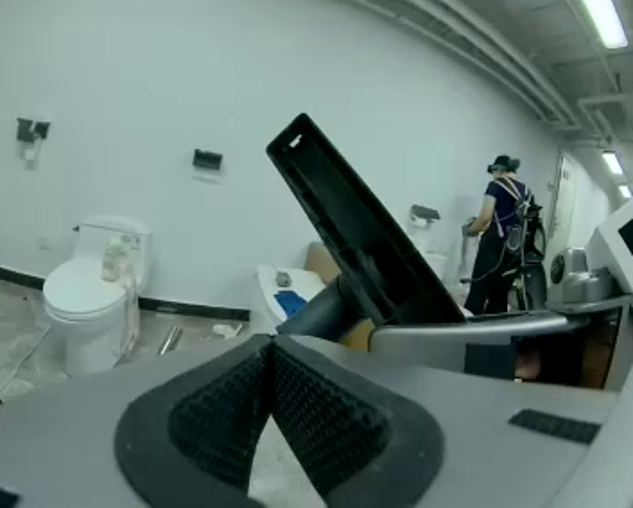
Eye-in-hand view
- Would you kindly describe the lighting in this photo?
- The room is lit by bright ceiling light fixtures, and the picture has a cool, slightly greenish tint.
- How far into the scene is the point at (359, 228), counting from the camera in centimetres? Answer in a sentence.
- The camera is separated from the point at (359, 228) by 17.6 centimeters.
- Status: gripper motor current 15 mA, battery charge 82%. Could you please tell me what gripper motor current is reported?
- The reported gripper motor current is 15 mA.
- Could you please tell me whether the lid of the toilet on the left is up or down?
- The lid of the toilet on the left is down.
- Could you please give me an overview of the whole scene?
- This is a wide-angle view of an indoor room with pale walls, pipes along the ceiling and white toilet fixtures by the wall. A dark gripper with textured pads fills the bottom of the view, with a long black angled part beyond it. On the right, a person wearing a dark cap and a harness stands facing away from the camera.
